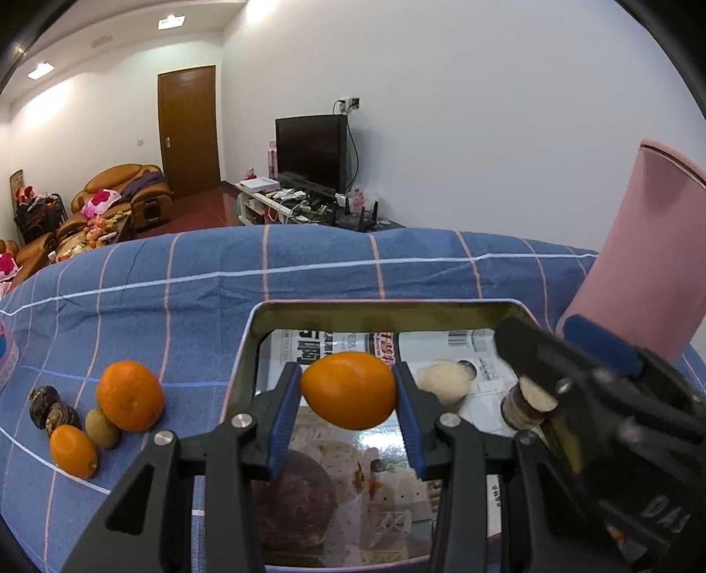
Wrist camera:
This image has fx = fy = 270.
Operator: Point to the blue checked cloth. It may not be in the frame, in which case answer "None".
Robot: (177, 286)
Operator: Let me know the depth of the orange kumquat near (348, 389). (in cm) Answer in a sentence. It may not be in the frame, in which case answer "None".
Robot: Looking through the camera, the orange kumquat near (348, 389) is about 9.8 centimeters away.
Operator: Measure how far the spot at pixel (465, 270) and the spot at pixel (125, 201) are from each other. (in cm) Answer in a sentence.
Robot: The distance separating the spot at pixel (465, 270) and the spot at pixel (125, 201) is roughly 346.0 centimeters.
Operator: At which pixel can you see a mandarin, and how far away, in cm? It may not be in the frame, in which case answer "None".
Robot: (130, 396), 11.5 centimeters
